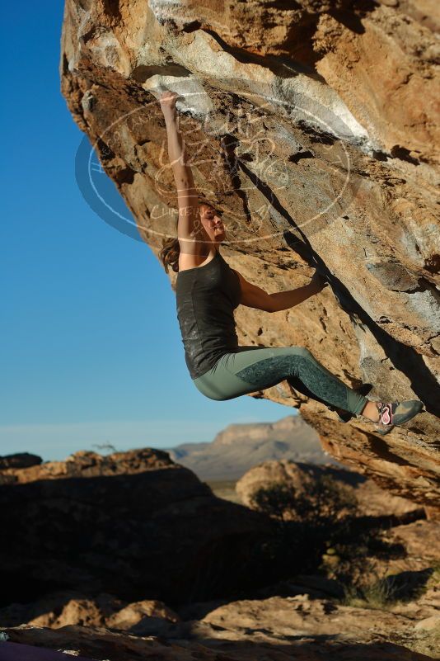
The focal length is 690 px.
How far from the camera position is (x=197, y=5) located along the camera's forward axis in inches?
154

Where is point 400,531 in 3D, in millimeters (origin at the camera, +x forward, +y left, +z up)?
(13633, -3536, -3949)

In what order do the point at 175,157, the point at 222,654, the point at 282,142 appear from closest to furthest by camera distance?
the point at 175,157 → the point at 282,142 → the point at 222,654

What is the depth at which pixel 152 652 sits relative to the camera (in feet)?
17.4

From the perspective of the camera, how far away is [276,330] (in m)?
7.69

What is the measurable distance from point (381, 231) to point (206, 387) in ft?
5.34

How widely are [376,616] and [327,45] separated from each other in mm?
7245

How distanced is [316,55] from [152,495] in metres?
10.6

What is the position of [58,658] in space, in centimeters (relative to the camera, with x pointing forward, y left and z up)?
(391, 91, -184)

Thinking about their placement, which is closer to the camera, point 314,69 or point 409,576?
point 314,69

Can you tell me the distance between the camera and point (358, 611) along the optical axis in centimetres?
902

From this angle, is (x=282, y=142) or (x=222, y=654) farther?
(x=222, y=654)

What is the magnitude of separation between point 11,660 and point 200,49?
147 inches

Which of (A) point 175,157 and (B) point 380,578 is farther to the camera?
(B) point 380,578

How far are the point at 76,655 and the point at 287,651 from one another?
8.74 feet

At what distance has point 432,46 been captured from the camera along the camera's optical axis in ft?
10.4

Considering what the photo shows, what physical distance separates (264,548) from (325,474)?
468cm

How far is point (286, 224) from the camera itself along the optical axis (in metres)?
5.80

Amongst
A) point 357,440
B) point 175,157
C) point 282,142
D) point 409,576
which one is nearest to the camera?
point 175,157

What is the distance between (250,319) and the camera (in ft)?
26.0

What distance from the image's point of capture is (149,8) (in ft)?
15.0

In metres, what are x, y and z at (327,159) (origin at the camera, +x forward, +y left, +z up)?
(4.57, -0.71, 1.12)

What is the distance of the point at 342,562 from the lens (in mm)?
12422
